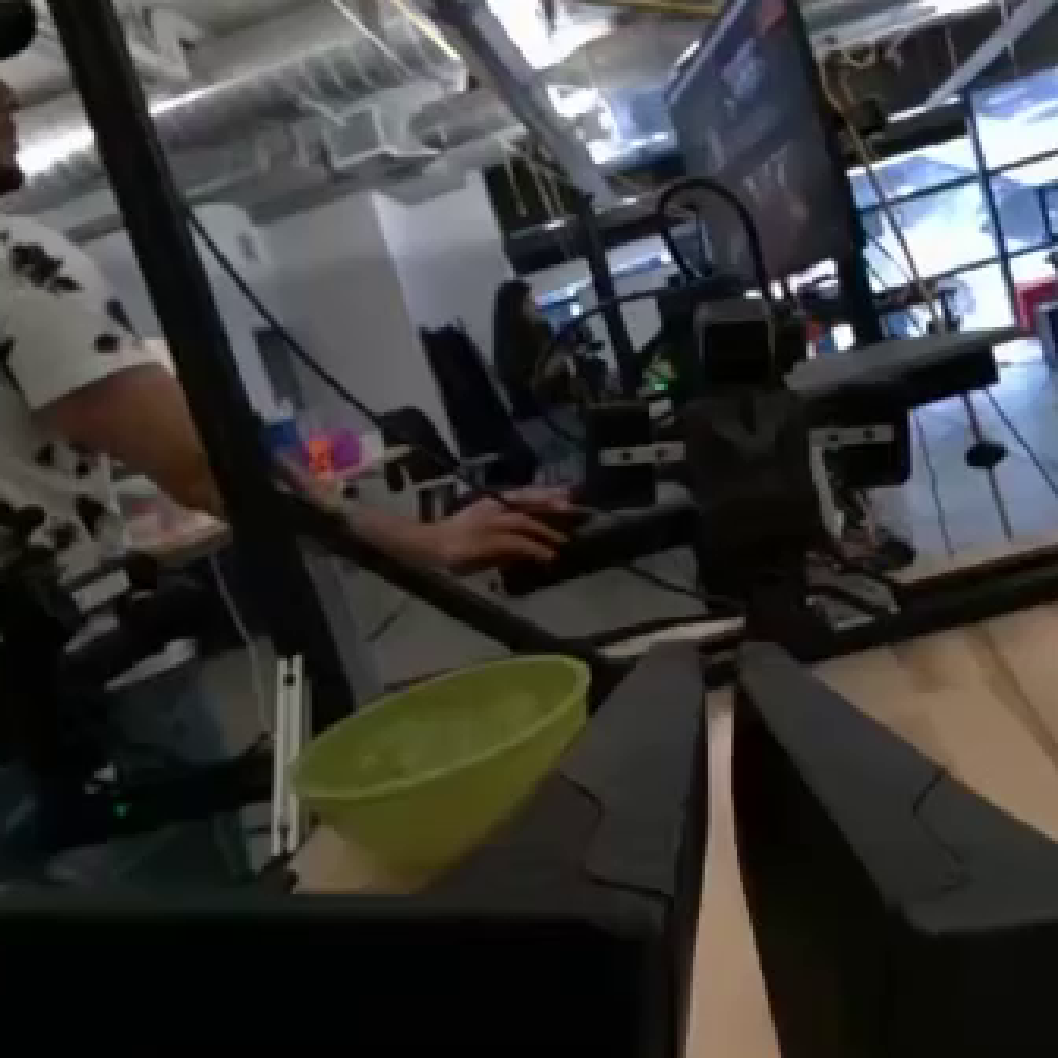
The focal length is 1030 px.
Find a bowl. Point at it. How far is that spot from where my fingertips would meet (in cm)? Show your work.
Where the fingertips would meet: at (716, 683), depth ≈ 10.9 cm
Bowl: at (382, 798), depth ≈ 52.2 cm
Forward = object depth - fingertip depth = 52.2 - 10.9 = 41.3 cm
Right of the fingertips ≈ -13.0 cm
Down from the fingertips ≈ 12.9 cm
Total distance = √(forward² + right² + down²) = √(41.3² + (-13.0)² + 12.9²) = 45.2 cm
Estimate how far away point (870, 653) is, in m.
0.745
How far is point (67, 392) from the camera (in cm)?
94.5
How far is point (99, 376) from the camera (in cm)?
94.9
